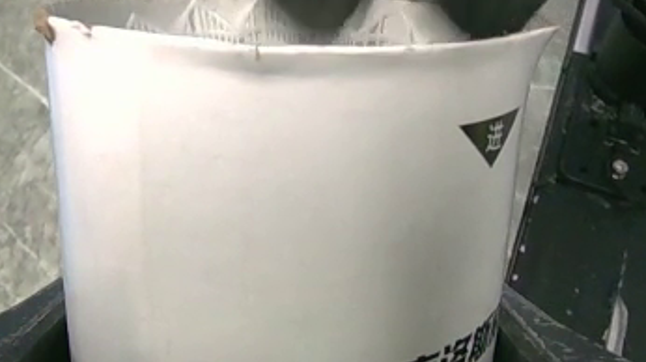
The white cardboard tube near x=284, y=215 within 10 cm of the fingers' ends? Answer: yes
